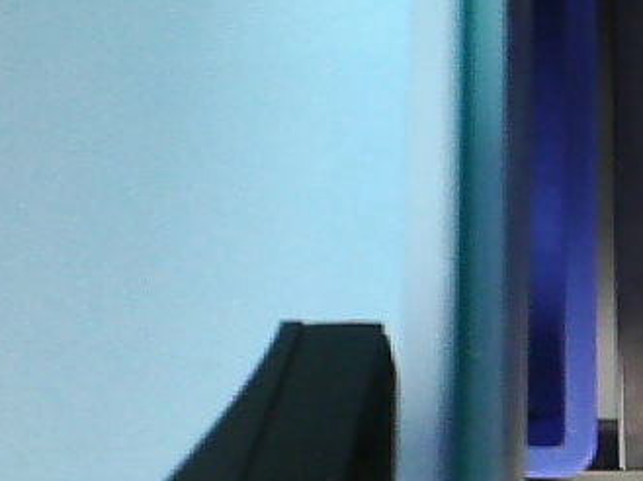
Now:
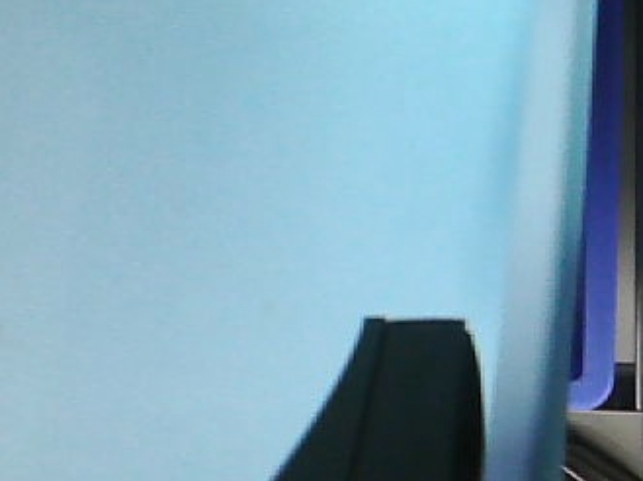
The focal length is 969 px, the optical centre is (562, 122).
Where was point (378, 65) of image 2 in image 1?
[344, 174]
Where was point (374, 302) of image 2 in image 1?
hidden
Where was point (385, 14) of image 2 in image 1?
[352, 122]
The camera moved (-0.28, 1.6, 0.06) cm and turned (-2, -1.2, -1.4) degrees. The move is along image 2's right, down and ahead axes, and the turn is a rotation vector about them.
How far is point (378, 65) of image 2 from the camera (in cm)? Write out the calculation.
Match in image 1: (344, 174)
Lens distortion: small
Corrected for the turn = (344, 174) rotated by (2, 1.2, 1.4) degrees = (365, 135)
Disparity in y = 135 - 65 = 70 px
Pixels from centre = 135 - 122 = 13 px
Depth = (focal length · move down - pixels from centre · move ahead) / disparity = (969 · 1.6 - 13 · 0.06) / 70 = (1550.4 - 0.78) / 70 = 1549.62 / 70 = 22.1 cm
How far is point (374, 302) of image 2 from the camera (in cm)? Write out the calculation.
Match in image 1: hidden, so can't triangulate
Estimated depth ≈ 21.7 cm
